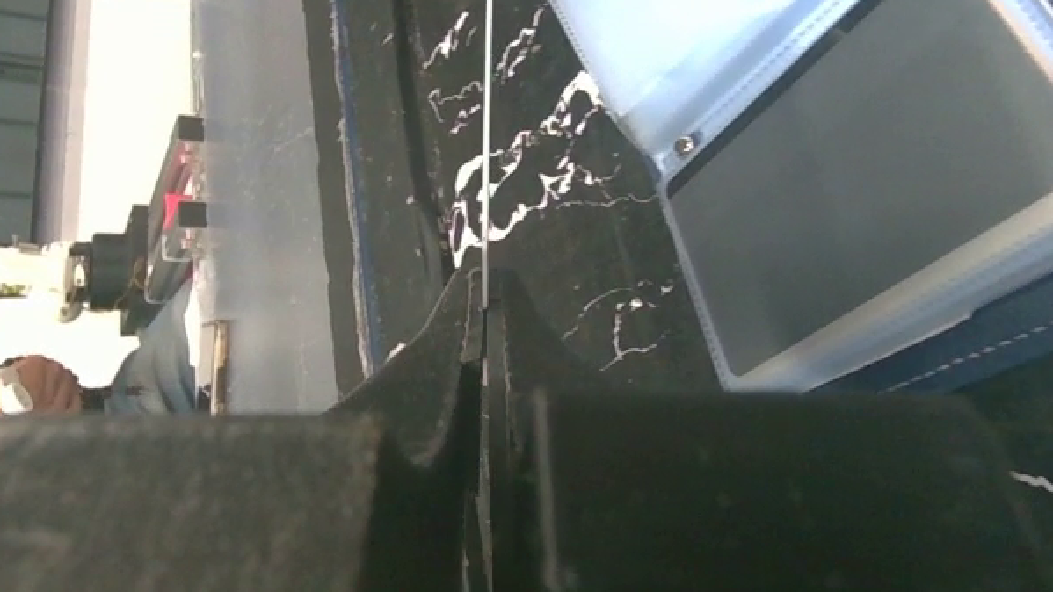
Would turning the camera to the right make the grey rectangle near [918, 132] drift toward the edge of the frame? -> no
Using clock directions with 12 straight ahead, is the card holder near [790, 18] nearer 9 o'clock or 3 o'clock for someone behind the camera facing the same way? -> 3 o'clock
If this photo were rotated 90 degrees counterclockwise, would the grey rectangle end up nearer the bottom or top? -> top
